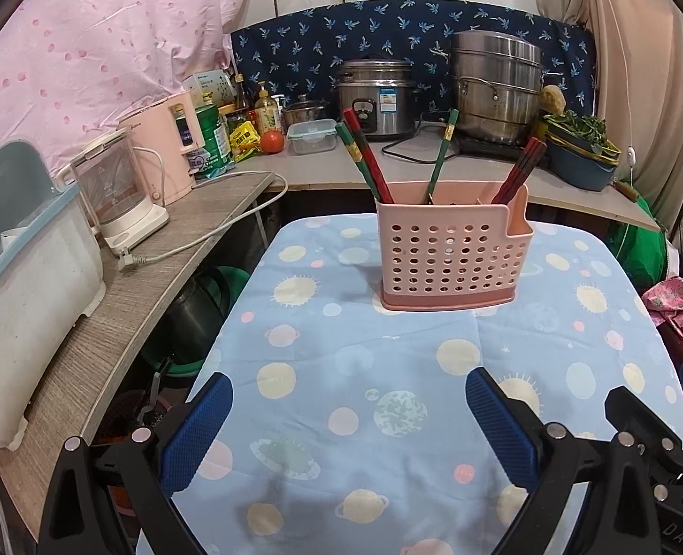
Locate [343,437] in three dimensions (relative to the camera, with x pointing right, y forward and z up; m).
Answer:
(0.002, 0.245, -0.152)

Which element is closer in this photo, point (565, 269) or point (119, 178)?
point (565, 269)

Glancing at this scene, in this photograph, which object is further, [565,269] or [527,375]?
[565,269]

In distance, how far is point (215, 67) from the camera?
861 mm

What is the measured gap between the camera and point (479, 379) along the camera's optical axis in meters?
0.096

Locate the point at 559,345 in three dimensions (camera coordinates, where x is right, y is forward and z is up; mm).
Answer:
(267, 273, -81)

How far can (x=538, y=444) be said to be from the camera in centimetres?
5.6

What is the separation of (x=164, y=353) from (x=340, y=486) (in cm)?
49.9

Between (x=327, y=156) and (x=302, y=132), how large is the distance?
112mm

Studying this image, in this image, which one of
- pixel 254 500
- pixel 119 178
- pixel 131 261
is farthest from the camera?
pixel 119 178

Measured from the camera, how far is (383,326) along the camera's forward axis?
34.3 centimetres

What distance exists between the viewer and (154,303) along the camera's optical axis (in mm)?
321

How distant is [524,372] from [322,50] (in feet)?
3.839

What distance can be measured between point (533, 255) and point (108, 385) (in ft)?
2.071

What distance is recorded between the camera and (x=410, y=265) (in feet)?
1.041

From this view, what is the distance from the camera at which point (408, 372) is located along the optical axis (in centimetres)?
29.1

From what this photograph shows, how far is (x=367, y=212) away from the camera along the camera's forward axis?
646 mm

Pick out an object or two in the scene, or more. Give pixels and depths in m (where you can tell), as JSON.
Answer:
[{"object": "blue planet-print cloth", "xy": [393, 358], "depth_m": 0.306}, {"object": "glass kettle", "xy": [111, 194]}, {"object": "rice cooker", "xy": [379, 105], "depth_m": 0.716}, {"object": "white bin", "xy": [21, 283]}, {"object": "pink perforated utensil holder", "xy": [449, 250], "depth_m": 0.299}, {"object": "steel steamer pot", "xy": [496, 96], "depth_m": 0.543}]
